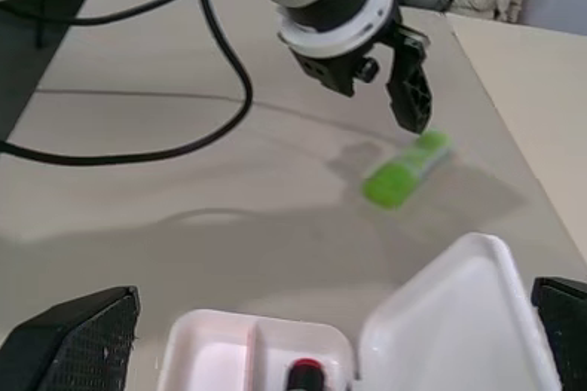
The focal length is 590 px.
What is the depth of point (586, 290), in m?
0.090
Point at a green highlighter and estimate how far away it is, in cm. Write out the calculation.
Pixel: (394, 182)
Edges: (396, 156), (421, 181)
Span in the image = √((421 − 396)² + (181 − 156)²) = 35 px
Real span ≈ 2.6 cm
Depth = focal length × real span / span in the image = 590 × 2.6 / 35 = 43.8 cm
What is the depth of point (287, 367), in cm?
28.7
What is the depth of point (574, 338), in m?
0.090
